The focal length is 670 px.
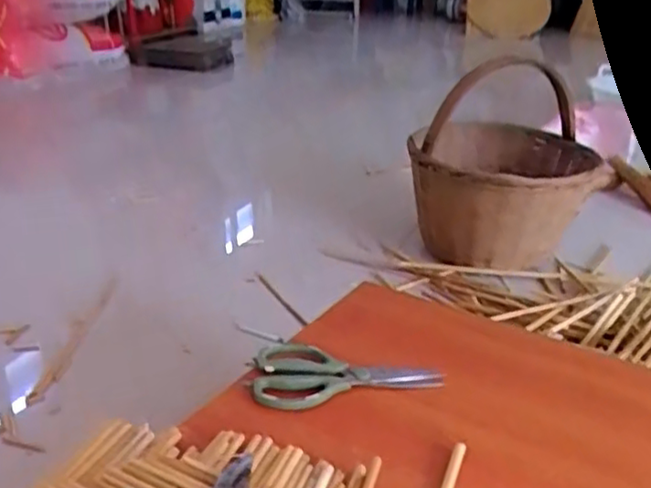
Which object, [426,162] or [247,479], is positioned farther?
[426,162]

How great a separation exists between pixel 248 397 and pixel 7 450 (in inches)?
19.25

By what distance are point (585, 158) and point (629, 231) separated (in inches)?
8.82

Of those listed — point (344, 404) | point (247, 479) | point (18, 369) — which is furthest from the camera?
point (18, 369)

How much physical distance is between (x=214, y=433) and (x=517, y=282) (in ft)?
3.157

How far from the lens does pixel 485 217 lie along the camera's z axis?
1412 millimetres

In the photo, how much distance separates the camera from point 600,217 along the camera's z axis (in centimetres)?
159.3

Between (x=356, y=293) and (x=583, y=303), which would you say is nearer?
(x=356, y=293)

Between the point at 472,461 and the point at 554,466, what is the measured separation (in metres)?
0.074

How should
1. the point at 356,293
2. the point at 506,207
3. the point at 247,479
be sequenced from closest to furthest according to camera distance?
the point at 247,479, the point at 356,293, the point at 506,207

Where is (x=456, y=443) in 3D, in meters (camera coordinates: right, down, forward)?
(0.125, 0.190, 0.641)

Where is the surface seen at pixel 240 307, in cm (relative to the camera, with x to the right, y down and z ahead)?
(-19.0, 14.3, 151.7)

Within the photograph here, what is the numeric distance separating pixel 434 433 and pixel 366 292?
1.018ft

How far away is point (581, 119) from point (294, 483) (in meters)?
1.972

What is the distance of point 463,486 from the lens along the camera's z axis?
60.1 cm

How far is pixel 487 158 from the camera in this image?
5.683ft

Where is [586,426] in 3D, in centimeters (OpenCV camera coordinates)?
(26.0, 18.2, 67.1)

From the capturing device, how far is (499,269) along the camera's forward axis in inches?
57.73

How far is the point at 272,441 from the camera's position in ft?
2.088

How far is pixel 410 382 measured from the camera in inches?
29.31

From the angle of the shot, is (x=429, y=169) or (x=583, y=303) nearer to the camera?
(x=583, y=303)

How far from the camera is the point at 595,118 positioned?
7.146 ft

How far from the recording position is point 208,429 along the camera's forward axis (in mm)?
662
